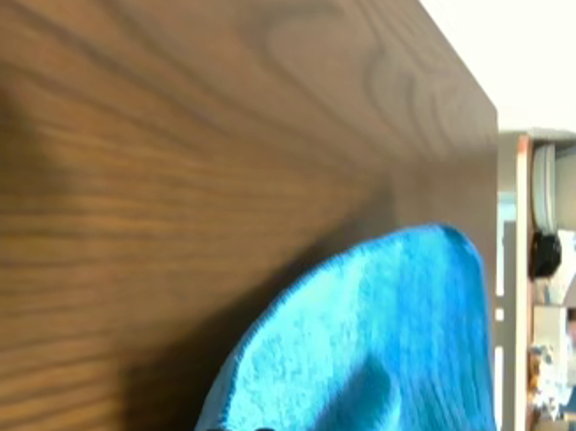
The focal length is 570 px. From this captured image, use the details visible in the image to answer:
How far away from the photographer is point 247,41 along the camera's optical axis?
0.24 metres

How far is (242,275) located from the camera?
22.9 centimetres

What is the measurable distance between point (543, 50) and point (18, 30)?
678 mm

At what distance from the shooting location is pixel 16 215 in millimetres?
136

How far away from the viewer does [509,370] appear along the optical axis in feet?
3.56

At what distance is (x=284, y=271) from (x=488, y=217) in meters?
0.58

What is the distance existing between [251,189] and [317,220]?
0.07 metres

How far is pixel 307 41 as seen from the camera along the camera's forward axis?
0.945 ft

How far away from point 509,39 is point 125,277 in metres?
0.60

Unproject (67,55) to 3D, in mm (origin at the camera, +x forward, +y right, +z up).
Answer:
(152, -59, 43)

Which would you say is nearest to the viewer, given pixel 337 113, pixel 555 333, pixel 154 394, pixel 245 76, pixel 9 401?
pixel 9 401

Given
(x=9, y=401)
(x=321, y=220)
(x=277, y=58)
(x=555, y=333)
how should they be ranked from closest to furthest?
(x=9, y=401) < (x=277, y=58) < (x=321, y=220) < (x=555, y=333)

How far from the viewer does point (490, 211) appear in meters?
0.80

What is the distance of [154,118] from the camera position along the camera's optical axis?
183 mm

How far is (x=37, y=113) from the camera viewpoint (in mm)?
142

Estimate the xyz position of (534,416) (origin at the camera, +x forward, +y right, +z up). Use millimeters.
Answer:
(1155, 486, -400)

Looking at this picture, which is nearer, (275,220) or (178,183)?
(178,183)

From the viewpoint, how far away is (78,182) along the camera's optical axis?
0.15m

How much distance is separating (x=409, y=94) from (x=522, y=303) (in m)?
0.80

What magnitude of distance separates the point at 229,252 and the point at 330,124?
0.389 feet

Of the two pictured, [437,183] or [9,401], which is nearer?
[9,401]

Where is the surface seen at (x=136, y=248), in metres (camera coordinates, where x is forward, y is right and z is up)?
(0.174, -0.047, -0.010)

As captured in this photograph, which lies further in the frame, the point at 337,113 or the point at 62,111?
the point at 337,113
